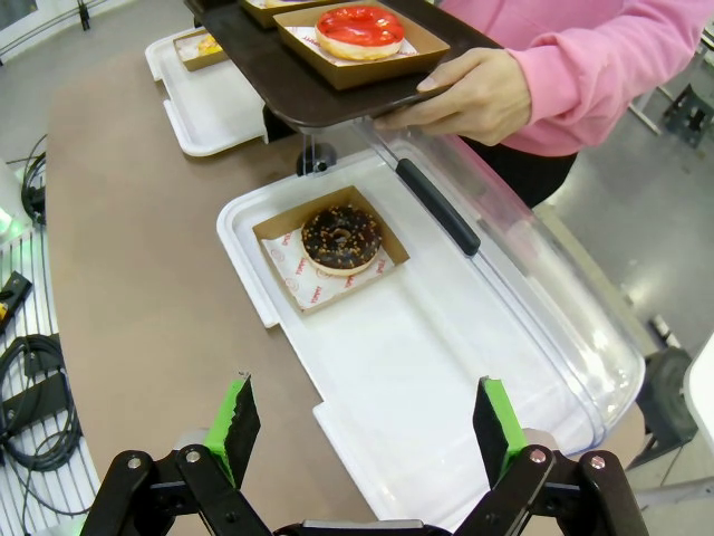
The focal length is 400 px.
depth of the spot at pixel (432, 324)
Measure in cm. 45.5 centimeters
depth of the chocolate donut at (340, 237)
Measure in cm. 47.6 centimeters
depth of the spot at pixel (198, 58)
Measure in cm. 66.6 centimeters
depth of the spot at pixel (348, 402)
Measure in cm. 40.0 centimeters
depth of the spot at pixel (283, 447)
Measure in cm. 38.3 centimeters
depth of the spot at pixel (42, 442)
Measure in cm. 45.9 centimeters
